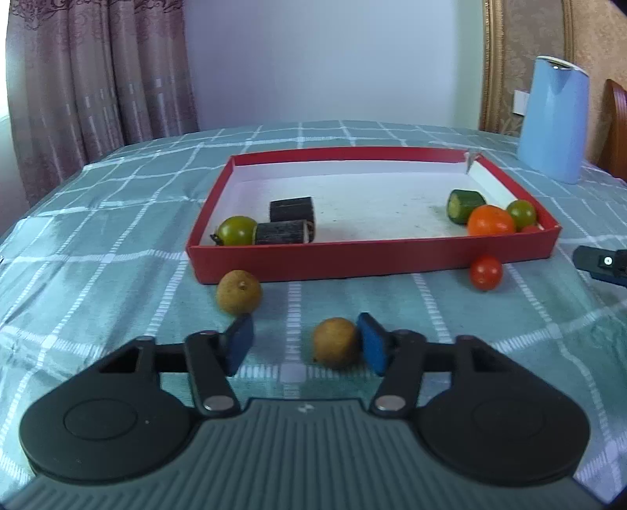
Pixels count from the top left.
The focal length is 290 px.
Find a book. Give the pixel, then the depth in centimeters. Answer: not in this picture
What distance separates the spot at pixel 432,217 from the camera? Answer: 26.4 cm
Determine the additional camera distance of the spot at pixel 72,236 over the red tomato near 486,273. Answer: 8.9 cm
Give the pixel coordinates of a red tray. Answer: 353,259
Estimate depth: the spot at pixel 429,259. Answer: 19.2 cm
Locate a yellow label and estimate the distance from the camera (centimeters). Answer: no yellow label in view
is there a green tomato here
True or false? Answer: true
